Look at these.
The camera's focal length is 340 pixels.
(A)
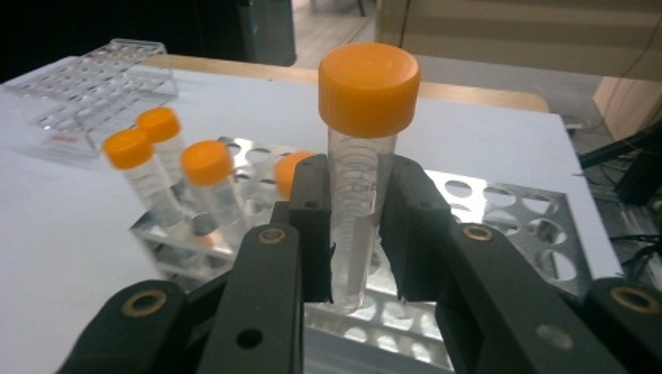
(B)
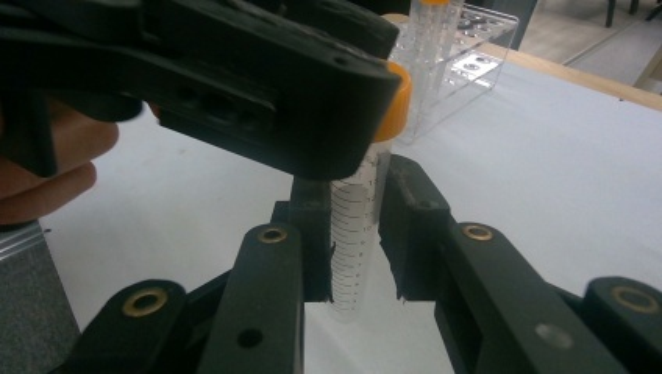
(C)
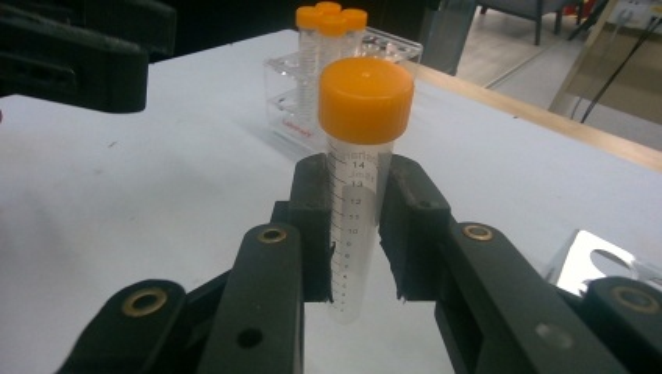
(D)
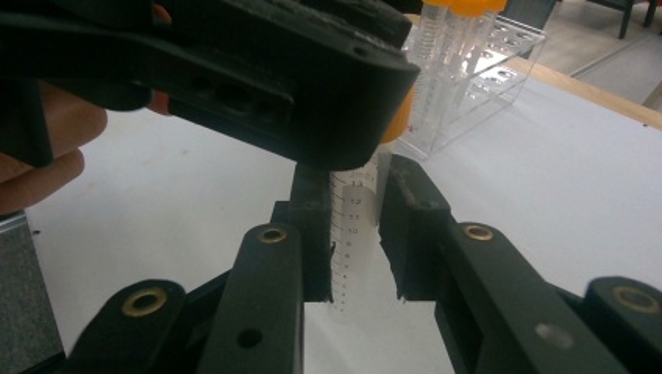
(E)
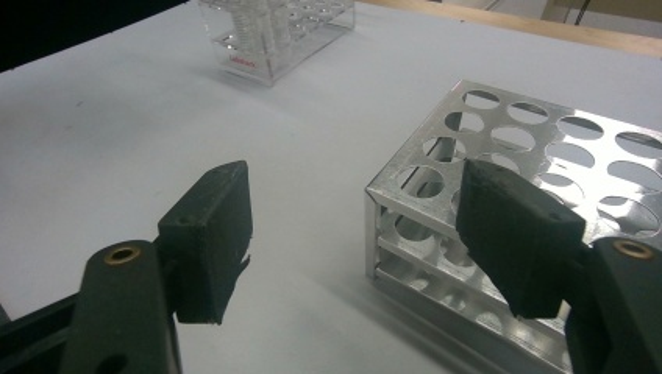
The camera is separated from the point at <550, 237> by 6.9 centimetres.
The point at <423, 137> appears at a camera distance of 16.0 centimetres.
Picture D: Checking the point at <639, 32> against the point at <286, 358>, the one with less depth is the point at <286, 358>.
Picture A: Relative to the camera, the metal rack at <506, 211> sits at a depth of 19.8 centimetres.
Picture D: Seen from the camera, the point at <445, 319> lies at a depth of 7.8 centimetres.
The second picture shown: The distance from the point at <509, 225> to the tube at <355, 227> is 18.5 centimetres.
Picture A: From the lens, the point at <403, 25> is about 145.7 centimetres away.
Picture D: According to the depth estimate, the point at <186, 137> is 28.1 centimetres from the camera.
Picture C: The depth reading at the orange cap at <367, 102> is 6.1 centimetres.
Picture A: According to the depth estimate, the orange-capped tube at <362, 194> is 8.6 centimetres from the camera.
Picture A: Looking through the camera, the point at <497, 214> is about 19.5 centimetres away.
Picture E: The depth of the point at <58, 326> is 6.1 centimetres.
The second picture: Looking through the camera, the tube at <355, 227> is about 8.9 centimetres away.
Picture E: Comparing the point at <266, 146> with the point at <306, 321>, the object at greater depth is the point at <266, 146>.
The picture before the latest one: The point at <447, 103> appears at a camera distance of 24.6 centimetres.
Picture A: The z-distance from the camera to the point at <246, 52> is 158.1 centimetres.
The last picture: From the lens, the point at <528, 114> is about 17.8 centimetres away.
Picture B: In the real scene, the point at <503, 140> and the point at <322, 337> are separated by 23.5 centimetres, point to point.
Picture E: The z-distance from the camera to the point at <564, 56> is 34.2 centimetres.
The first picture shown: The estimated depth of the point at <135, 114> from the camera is 42.0 centimetres.
